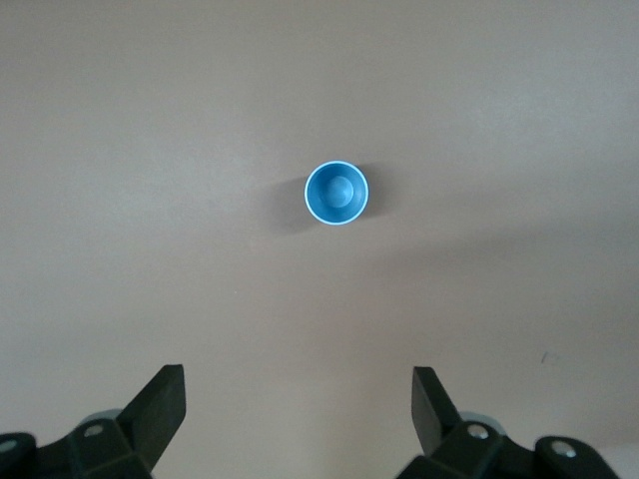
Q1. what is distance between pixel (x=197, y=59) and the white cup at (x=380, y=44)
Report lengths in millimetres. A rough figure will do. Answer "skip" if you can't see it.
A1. skip

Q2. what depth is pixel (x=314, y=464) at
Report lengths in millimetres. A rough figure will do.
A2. I'd estimate 645 millimeters.

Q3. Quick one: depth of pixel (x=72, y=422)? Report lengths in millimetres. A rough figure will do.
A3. Its depth is about 641 millimeters.

